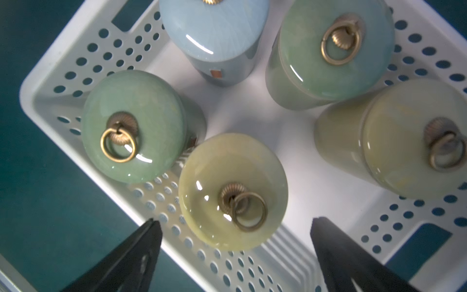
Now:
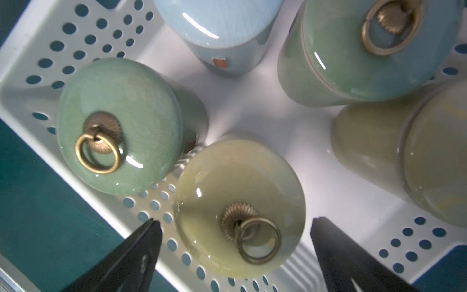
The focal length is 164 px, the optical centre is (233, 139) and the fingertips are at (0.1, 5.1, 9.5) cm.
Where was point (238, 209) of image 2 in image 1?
[232, 188]
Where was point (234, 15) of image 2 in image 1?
[227, 36]
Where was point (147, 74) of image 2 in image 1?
[157, 81]
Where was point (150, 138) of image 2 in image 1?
[160, 132]
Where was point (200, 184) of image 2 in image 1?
[199, 175]
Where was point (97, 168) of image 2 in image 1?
[117, 157]
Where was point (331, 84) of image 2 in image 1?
[305, 89]
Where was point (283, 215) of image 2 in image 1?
[269, 192]
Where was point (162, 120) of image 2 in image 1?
[170, 118]
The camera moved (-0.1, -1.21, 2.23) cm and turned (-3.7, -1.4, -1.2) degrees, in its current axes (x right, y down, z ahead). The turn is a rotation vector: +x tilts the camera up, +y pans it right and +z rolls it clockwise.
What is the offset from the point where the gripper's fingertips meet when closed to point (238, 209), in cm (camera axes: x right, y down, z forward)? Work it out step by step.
Same point in image 1: (232, 188)
Lens distortion: small
With the camera's turn undone = (232, 188) rotated by (3.7, 1.4, 1.2) degrees = (235, 177)
Disparity in y = 177 − 209 = -32 px
Pixels from centre = 177 − 139 = 38 px
Depth = (focal length × move down − pixels from centre × move ahead) / disparity = (164 × (-1.21) − 38 × 2.23) / (-32) = (-198.44 − 84.74) / (-32) = -283.18 / (-32) = 8.8 cm
Right of the camera ≈ 0.3 cm
Down from the camera ≈ 3.5 cm
From the fingertips = (right, down, depth) − fingertips = (0.3, 3.5, 8.8) − (0.1, 5.1, 9.5) = (0.2, -1.6, -0.7) cm
Between the fingers? maybe
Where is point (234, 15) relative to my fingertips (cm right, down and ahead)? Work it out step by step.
Same point in image 1: (227, 36)
Lens distortion: small
With the camera's turn undone = (227, 36) rotated by (3.7, 1.4, 1.2) degrees = (233, 21)
Disparity in y = 21 − 15 = 6 px, too small to triangulate
Depth by eye ≈ 8.9 cm
Right of the camera ≈ 0.1 cm
Down from the camera ≈ -6.3 cm
From the fingertips = (right, down, depth) − fingertips = (0.1, -6.3, 8.9) − (0.1, 5.1, 9.5) = (0.0, -11.4, -0.6) cm
Between the fingers? no
